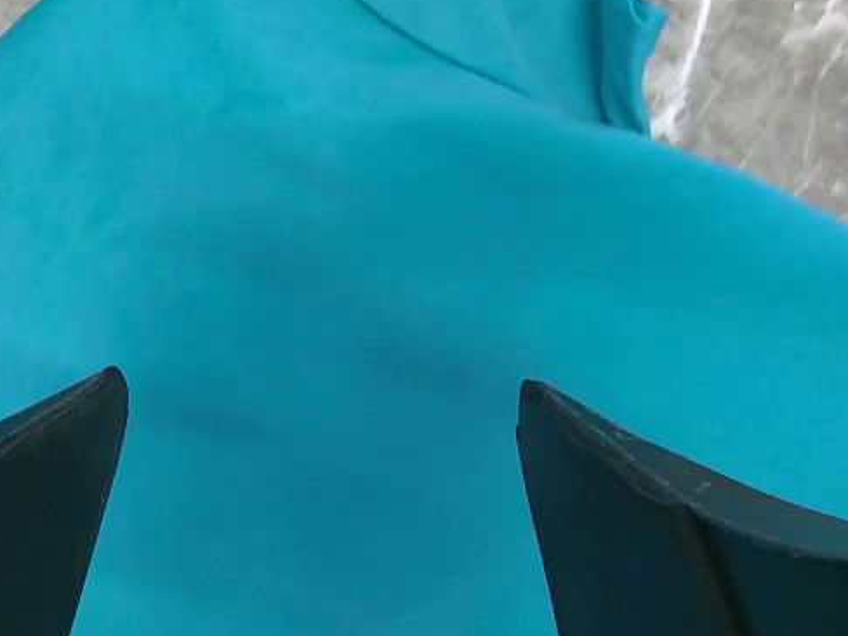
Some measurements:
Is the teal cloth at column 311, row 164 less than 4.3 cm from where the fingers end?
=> No
